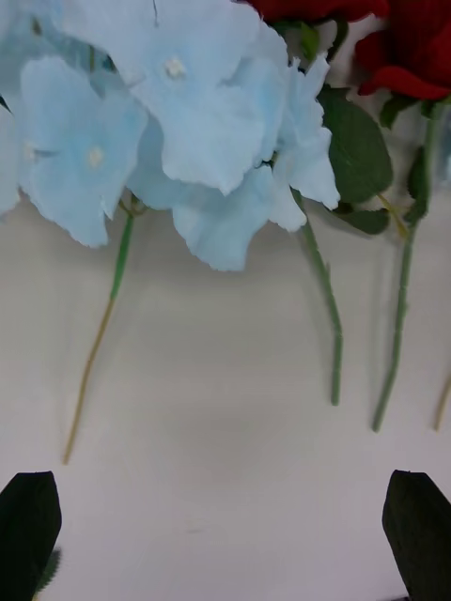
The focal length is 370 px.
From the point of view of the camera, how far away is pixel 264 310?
25.1 centimetres

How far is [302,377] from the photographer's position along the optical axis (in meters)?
0.276

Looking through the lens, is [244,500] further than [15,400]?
Yes

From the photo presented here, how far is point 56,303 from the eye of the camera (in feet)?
0.714

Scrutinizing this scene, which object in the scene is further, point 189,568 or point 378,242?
point 189,568

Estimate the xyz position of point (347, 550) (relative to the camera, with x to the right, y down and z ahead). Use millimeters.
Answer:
(121, 245, 357)

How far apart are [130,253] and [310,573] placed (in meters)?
0.353

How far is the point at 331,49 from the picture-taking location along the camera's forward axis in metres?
0.198

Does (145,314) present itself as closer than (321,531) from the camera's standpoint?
Yes

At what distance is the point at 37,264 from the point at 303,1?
18.9 cm

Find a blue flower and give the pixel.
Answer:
(178, 122)

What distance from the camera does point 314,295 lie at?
256 millimetres

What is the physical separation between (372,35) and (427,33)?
4.7cm

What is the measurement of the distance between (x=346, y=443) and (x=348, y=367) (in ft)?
0.243

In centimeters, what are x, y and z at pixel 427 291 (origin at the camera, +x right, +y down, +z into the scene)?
(15.5, -0.7, 27.7)

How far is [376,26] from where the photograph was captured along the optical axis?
210mm

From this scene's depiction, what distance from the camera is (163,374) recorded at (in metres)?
0.249

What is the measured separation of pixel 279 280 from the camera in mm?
246
